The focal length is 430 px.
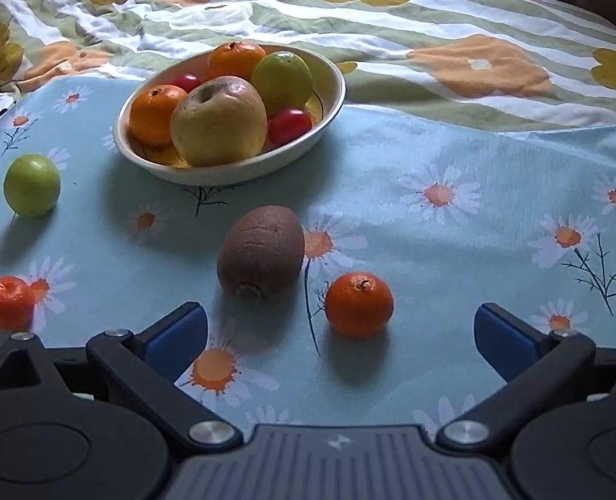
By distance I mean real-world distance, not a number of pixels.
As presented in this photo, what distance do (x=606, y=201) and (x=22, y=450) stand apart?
1.195 ft

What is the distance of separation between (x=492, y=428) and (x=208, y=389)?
0.19 metres

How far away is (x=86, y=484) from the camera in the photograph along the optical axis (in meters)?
0.05

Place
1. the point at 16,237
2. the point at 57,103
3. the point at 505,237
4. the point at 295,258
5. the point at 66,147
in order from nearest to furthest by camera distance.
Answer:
the point at 295,258 < the point at 505,237 < the point at 16,237 < the point at 66,147 < the point at 57,103

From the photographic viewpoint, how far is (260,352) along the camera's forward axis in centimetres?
23.7

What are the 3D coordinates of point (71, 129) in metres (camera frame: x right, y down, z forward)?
(-0.255, -0.121, 0.402)

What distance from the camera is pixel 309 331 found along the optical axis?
0.797 ft

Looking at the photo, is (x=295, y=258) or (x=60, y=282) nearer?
(x=295, y=258)

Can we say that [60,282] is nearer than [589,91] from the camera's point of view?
Yes

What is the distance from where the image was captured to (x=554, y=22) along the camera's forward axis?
34.03 inches

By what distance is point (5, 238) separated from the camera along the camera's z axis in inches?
12.13

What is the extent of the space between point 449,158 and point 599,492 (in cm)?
31.1

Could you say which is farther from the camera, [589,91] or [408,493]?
[589,91]

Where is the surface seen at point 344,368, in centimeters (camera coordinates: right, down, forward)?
(1.9, 6.4, 22.7)

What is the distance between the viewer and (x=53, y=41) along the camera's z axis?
946 millimetres

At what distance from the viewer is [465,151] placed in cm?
32.7

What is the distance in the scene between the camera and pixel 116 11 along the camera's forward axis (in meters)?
1.05

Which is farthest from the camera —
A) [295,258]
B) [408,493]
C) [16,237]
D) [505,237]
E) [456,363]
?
[16,237]

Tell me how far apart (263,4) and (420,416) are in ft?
3.50

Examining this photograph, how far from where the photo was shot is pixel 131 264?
284mm

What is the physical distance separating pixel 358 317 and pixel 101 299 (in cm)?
16.9

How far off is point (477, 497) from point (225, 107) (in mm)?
274

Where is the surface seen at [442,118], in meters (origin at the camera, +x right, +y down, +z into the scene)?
(0.214, -0.208, 0.645)
